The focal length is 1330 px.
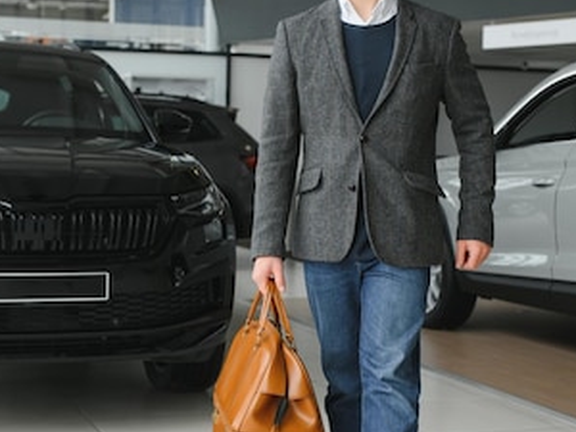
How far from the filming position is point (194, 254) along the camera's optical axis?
5195 millimetres

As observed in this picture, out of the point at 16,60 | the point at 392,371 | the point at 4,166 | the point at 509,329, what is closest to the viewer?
the point at 392,371

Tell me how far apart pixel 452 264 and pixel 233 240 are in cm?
267

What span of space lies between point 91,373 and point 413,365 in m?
3.20

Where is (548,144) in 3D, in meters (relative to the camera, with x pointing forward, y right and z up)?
(6.97, 1.36, 0.37)

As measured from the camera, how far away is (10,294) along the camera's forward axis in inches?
189

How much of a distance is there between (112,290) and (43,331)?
0.96 ft

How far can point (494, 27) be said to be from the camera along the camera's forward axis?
12.7m

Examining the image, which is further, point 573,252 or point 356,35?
point 573,252

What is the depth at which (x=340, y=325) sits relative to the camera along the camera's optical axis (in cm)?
356

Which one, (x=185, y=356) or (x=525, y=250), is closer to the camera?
(x=185, y=356)

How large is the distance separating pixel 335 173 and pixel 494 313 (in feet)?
18.7

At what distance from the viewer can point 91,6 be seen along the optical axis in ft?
56.9

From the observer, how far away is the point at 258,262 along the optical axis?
139 inches

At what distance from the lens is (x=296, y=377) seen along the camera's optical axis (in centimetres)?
338

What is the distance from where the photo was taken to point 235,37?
17152 millimetres

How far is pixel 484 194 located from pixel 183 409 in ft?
8.00

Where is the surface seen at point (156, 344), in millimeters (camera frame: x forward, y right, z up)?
(5086, -503, -492)

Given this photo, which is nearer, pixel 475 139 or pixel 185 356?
pixel 475 139

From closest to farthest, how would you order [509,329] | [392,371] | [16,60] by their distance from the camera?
[392,371] < [16,60] < [509,329]

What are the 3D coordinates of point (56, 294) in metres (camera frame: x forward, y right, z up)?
(4.87, -0.85, -0.29)

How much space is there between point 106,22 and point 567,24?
23.6 feet

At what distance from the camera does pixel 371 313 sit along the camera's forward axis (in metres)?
3.47
